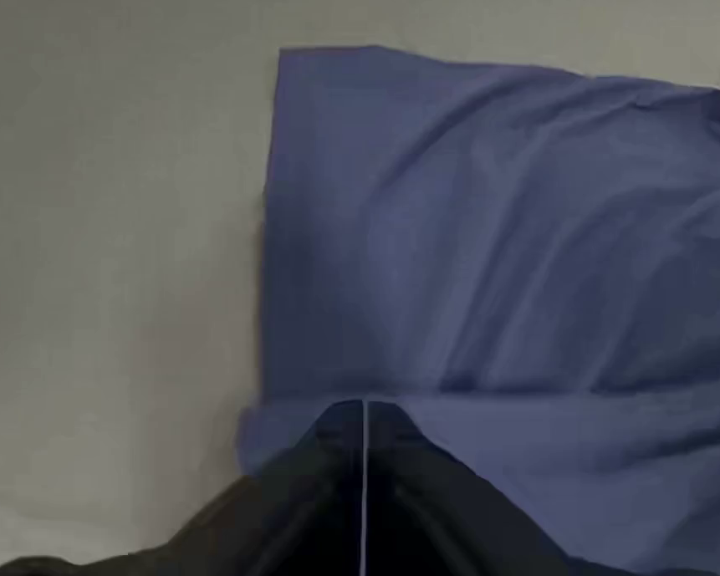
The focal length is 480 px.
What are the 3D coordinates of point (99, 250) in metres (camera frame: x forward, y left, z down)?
(0.226, 0.137, -0.016)

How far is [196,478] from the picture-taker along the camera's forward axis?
7.57 inches

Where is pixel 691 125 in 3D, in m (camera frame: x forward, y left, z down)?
(0.305, -0.269, -0.121)

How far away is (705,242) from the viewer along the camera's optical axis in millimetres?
256

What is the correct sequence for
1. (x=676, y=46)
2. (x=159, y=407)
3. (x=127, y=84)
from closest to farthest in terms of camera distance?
(x=159, y=407), (x=127, y=84), (x=676, y=46)

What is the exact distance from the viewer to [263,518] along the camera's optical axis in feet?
0.242

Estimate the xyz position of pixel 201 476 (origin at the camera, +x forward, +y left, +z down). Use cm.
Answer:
(19.3, 6.9, 8.5)

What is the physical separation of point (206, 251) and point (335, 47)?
174 millimetres

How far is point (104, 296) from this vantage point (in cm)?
21.7

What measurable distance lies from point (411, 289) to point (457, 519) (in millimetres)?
168

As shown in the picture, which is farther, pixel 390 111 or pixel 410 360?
pixel 390 111

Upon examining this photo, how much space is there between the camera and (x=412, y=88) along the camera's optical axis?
290mm

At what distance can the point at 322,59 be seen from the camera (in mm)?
293

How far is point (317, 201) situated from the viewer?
0.824 ft

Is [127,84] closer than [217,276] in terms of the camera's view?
No

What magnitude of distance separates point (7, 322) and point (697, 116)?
50.0 centimetres

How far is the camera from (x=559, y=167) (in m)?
0.272

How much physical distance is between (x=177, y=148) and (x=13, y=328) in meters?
0.137

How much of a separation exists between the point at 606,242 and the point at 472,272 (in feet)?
0.295

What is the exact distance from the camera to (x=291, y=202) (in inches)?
9.82

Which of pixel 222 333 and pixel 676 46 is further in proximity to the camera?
pixel 676 46

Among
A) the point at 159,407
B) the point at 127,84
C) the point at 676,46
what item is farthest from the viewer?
the point at 676,46

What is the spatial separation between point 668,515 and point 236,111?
0.341m
